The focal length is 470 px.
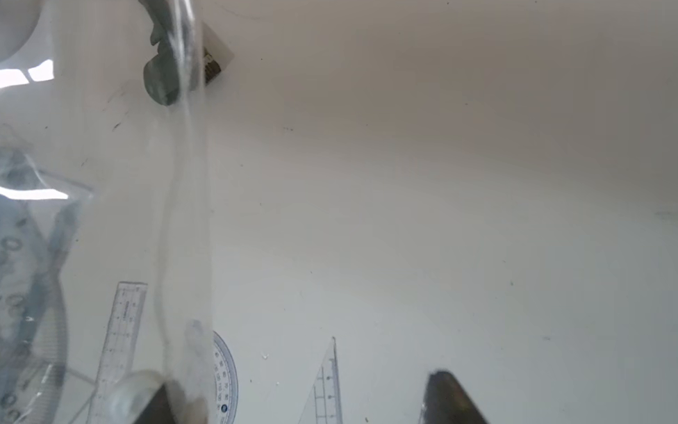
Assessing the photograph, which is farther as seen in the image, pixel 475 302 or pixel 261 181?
pixel 261 181

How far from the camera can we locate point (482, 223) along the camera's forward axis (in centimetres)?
32.4

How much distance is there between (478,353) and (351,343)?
7.8 cm

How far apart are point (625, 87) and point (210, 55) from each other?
31.8cm

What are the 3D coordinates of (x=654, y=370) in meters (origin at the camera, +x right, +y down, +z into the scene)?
(0.172, 0.079, 0.291)

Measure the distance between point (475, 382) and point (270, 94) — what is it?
0.791 ft

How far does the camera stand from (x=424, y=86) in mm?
354

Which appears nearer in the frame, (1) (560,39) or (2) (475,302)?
(2) (475,302)

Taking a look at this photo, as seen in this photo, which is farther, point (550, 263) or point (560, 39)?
point (560, 39)

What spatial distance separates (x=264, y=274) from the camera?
1.122 feet

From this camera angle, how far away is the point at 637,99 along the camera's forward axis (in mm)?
324

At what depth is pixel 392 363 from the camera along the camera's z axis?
0.314 m

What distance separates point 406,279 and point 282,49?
20.2 centimetres

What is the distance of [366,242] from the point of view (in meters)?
0.335

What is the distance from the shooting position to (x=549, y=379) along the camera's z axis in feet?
0.980

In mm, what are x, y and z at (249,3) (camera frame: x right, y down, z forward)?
(-82, -179, 402)

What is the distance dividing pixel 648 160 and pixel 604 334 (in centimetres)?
10.6

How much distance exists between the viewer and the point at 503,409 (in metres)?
0.299

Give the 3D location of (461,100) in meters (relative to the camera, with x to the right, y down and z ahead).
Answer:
(0.089, -0.078, 0.347)

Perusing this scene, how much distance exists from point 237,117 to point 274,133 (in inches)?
1.48

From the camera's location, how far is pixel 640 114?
32.2 centimetres
